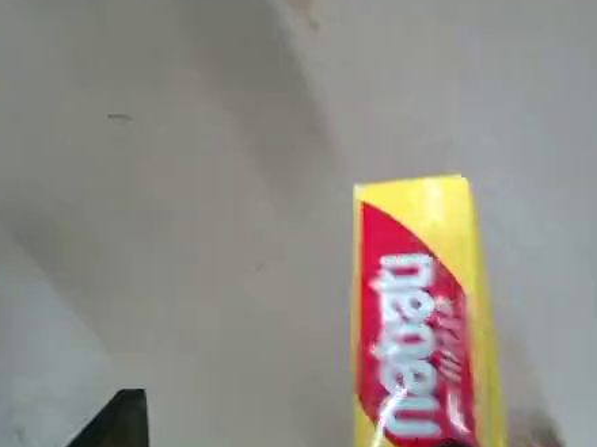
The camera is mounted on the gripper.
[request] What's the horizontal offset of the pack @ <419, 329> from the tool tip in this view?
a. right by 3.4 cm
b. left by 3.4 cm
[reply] a. right by 3.4 cm
